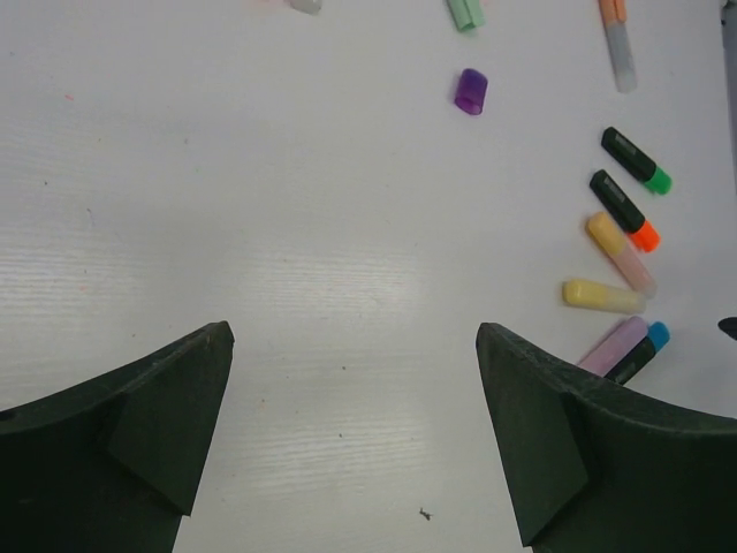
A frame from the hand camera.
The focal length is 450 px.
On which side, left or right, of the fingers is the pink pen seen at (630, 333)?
Right.

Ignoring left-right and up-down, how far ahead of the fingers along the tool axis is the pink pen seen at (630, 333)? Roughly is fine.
155 mm.

